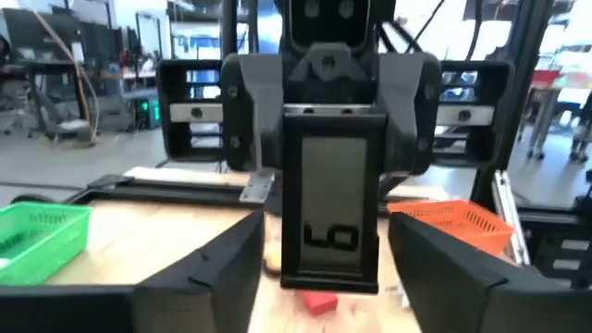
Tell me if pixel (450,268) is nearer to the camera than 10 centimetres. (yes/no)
yes
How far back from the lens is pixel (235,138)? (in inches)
6.0 inches
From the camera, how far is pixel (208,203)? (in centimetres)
55.3 centimetres
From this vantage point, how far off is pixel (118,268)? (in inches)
15.1 inches
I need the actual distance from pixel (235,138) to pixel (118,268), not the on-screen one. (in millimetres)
339 millimetres
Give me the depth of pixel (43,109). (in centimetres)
336.2 centimetres
